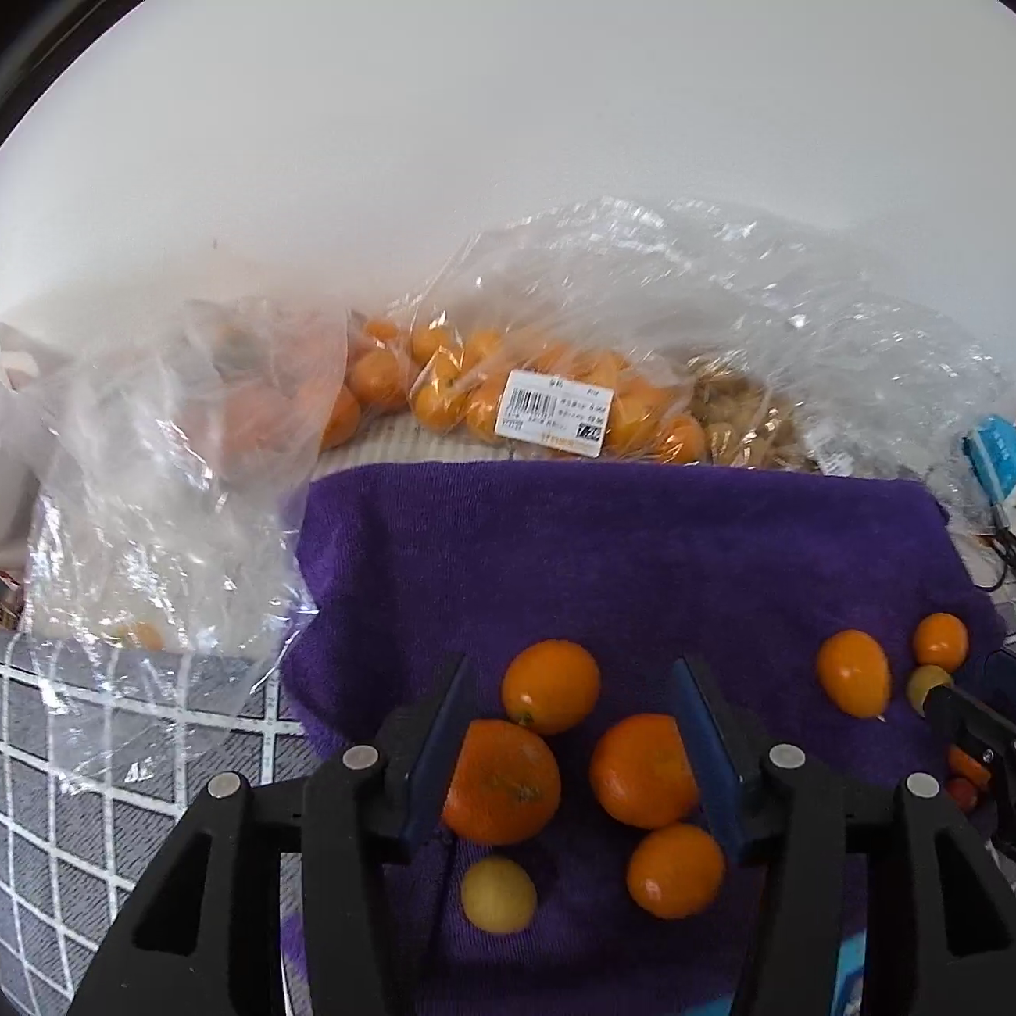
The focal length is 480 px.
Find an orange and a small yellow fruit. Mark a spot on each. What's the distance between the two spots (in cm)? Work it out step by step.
Orange: at (551, 686), depth ≈ 15.0 cm
Small yellow fruit: at (498, 894), depth ≈ 11.1 cm
Difference in the image plane ≈ 5.8 cm
Depth difference = 15.0 - 11.1 = 3.9 cm
Distance = √(difference in the image plane² + depth difference²) = √(5.8² + 3.9²) = 7.0 cm
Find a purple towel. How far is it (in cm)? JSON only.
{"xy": [620, 547], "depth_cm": 21.7}
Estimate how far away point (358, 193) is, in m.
0.218
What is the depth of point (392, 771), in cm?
7.1
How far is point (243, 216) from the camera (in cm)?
20.5
